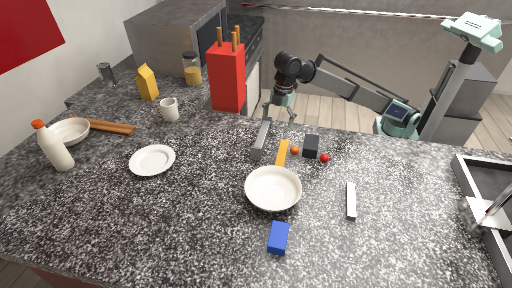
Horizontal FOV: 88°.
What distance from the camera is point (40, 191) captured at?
976 millimetres

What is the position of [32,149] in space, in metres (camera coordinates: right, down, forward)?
(-0.955, 0.023, 1.144)

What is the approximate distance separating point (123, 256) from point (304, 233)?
552 mm

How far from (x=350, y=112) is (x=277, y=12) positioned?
1.31 metres

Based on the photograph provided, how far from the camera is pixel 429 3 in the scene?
2381 millimetres

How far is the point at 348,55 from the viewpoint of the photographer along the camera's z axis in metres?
2.84

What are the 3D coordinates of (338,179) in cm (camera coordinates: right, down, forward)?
(31.4, 13.5, 102.1)

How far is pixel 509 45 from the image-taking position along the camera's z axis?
2.44 m

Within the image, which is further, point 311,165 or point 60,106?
point 60,106

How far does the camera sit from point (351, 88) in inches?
43.40

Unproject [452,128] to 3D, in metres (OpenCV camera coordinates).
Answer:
(1.030, -0.081, 1.404)

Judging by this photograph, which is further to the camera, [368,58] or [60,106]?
[368,58]

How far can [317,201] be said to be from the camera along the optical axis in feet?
3.10

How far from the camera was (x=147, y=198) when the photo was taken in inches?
37.51

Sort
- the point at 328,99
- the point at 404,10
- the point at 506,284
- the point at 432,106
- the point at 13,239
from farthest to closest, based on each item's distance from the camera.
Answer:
the point at 328,99, the point at 404,10, the point at 432,106, the point at 13,239, the point at 506,284

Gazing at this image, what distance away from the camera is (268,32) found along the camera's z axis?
287.6 cm

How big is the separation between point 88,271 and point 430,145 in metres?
1.35

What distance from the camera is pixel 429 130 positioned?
4.511 ft

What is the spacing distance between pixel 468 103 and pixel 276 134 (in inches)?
38.39

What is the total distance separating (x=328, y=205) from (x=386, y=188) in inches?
9.50

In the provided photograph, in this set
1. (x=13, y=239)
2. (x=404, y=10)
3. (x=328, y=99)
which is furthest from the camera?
(x=328, y=99)

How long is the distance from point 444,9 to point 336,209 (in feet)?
8.12

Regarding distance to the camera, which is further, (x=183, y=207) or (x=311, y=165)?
(x=311, y=165)
